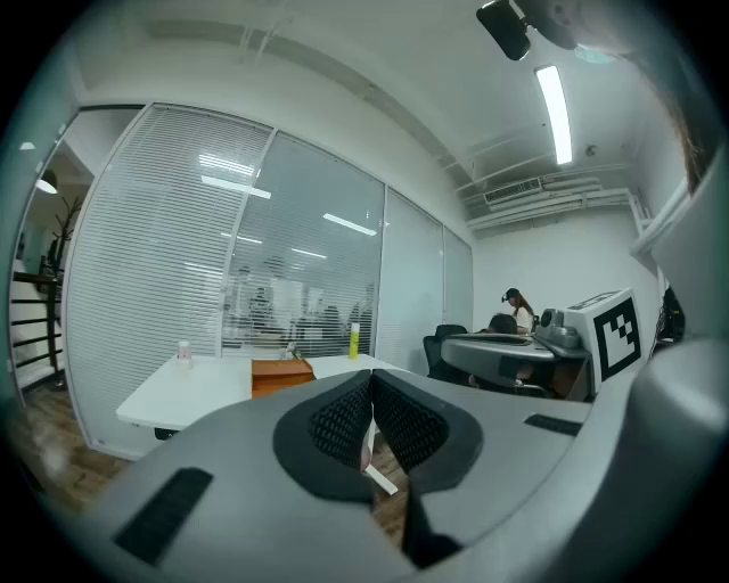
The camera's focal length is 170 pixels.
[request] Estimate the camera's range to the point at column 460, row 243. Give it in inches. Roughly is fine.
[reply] The camera is 103 in from the point at column 460, row 243.
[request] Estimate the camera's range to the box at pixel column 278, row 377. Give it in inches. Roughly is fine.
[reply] The camera is 22 in from the box at pixel column 278, row 377.
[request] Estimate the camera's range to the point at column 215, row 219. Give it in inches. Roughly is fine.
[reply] The camera is 29 in from the point at column 215, row 219.
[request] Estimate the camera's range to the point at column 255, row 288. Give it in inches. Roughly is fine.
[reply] The camera is 35 in from the point at column 255, row 288.
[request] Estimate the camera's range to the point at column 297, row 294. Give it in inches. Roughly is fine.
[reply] The camera is 41 in from the point at column 297, row 294.
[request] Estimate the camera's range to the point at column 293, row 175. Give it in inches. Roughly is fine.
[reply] The camera is 40 in from the point at column 293, row 175.
